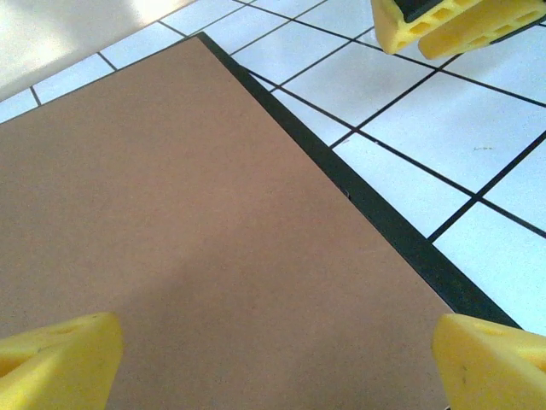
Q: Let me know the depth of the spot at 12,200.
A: About 29.0 cm.
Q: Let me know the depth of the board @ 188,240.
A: About 22.7 cm.
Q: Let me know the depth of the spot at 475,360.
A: About 7.6 cm.
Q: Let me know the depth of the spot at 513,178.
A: About 20.4 cm.
